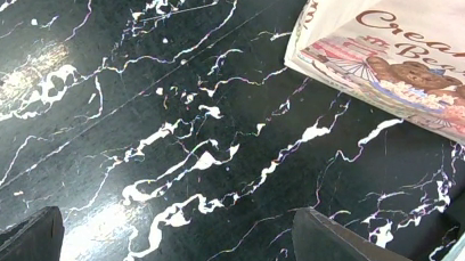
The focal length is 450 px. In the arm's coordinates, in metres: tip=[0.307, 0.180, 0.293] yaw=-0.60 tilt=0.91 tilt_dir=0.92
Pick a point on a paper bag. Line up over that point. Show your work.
Paper bag: at (419, 23)
Going straight down, the gripper lands at: (164, 190)
Error right in the picture ≈ 0.137 m
Error up in the picture ≈ 0.096 m
Picture right, in the arm's axes = (cos(yaw), sin(yaw)) = (cos(-0.60), sin(-0.60)) = (0.825, -0.565)
Picture up, in the arm's axes = (-sin(yaw), cos(yaw)) = (0.565, 0.825)
Move = error right × picture right + error up × picture up = 0.137 × (0.825, -0.565) + 0.096 × (0.565, 0.825) = (0.167, 0.002) m
New position = tip + move = (0.307, 0.180) + (0.167, 0.002) = (0.474, 0.182) m
Length of the move = √(0.167² + 0.002²) = 0.167 m
Lined up to begin with (within 0.02 m)? 0.167 ≥ 0.02, so no
